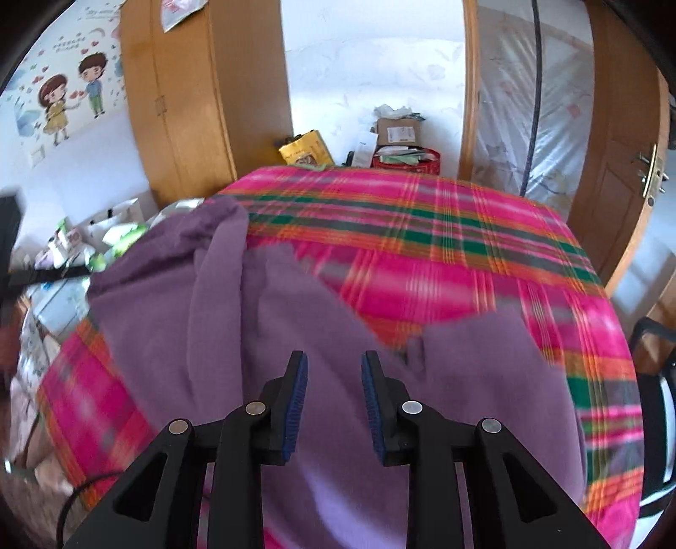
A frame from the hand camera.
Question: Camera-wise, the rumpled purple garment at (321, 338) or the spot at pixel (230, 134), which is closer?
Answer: the rumpled purple garment at (321, 338)

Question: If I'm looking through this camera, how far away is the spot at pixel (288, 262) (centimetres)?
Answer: approx. 26.6 centimetres

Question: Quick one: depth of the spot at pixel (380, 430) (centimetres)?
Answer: approx. 7.3 centimetres

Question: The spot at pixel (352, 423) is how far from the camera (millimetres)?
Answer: approx. 148 millimetres

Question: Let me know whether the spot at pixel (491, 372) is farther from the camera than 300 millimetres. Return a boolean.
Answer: false

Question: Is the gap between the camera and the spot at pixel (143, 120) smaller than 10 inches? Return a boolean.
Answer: false

